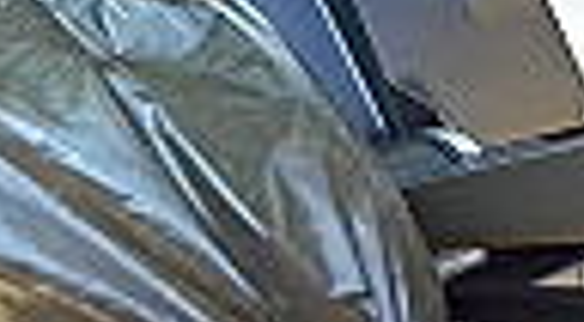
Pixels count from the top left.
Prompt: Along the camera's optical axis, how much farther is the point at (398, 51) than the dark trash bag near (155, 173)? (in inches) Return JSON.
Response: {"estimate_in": 15.8}

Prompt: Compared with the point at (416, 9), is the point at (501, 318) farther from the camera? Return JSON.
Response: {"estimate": false}

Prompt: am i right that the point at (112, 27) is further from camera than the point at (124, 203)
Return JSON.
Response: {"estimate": true}

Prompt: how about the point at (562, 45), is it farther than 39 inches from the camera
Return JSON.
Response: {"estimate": false}

